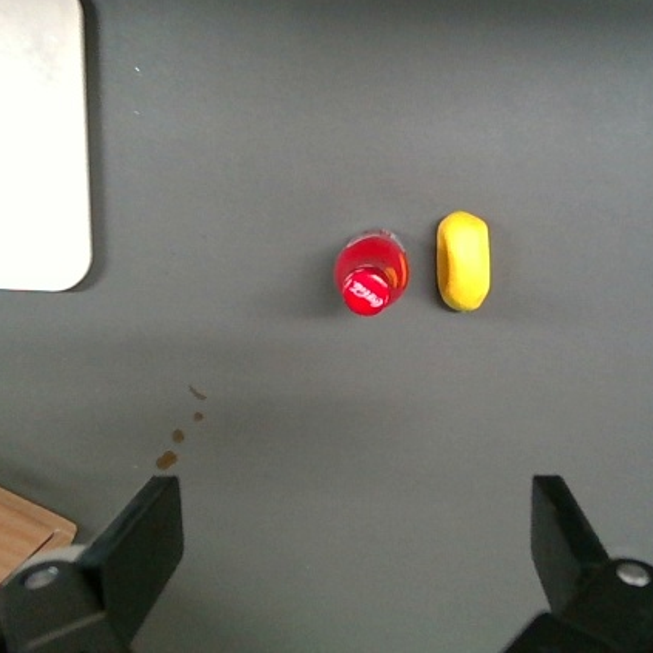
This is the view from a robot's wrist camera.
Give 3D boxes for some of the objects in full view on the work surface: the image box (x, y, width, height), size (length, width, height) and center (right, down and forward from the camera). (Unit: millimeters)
red bottle: [335, 230, 74, 86], [44, 42, 183], [35, -49, 428] mm

